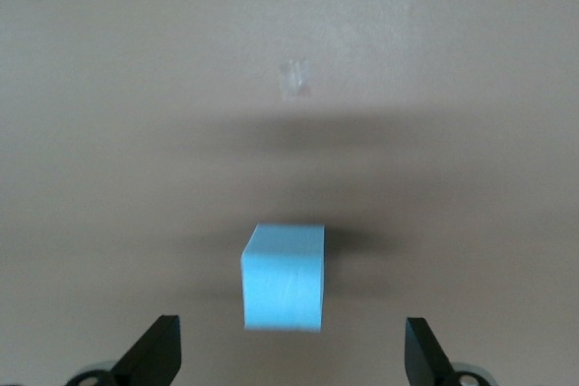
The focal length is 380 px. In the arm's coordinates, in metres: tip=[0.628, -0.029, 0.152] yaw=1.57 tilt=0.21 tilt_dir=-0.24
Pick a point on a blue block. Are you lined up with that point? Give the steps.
Blue block: at (283, 255)
Where the gripper would land: (315, 197)
Offset right in the image ≈ -0.018 m
Offset up in the image ≈ -0.015 m
Image right, in the arm's axes = (cos(yaw), sin(yaw)) = (cos(1.57), sin(1.57)) = (0.001, 1.000)
Image up, in the arm's axes = (-sin(yaw), cos(yaw)) = (-1.000, 0.001)
Move = offset right * image right + offset up * image up = -0.018 * (0.001, 1.000) + (-0.015) * (-1.000, 0.001) = (0.015, -0.018) m
Target = tip + move = (0.628, -0.029) + (0.015, -0.018) = (0.643, -0.047) m
Length of the move = sqrt(0.015^2 + (-0.018)^2) = 0.023 m
Lined up (within 0.02 m)? 0.023 >= 0.02, so no
